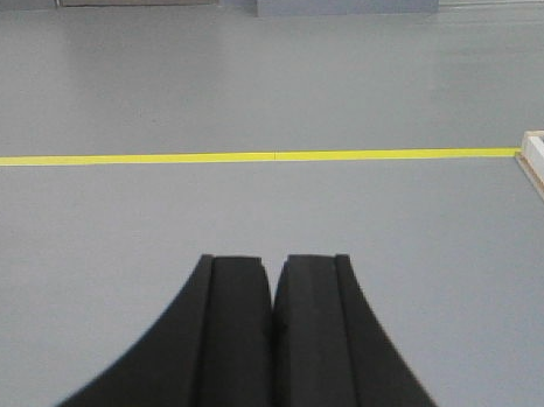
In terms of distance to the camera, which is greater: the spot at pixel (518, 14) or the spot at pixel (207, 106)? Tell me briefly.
The spot at pixel (518, 14) is farther.

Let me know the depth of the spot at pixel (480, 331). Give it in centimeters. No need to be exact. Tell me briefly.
Depth: 124 cm.

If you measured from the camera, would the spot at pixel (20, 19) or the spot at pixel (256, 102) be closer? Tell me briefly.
The spot at pixel (256, 102) sits closer.

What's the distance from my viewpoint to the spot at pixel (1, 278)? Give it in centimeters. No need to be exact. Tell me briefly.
Roughly 144 cm from the viewpoint.

